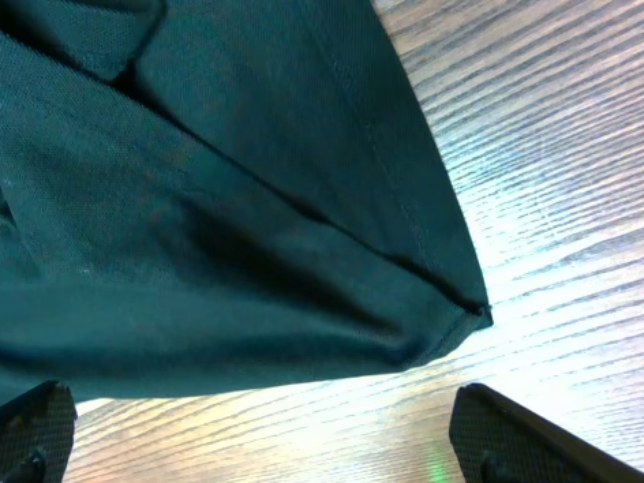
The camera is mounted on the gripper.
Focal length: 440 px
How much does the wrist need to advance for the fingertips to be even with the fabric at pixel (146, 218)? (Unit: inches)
approximately 4.0 in

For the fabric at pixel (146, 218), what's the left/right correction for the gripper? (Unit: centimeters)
4.9 cm to the left

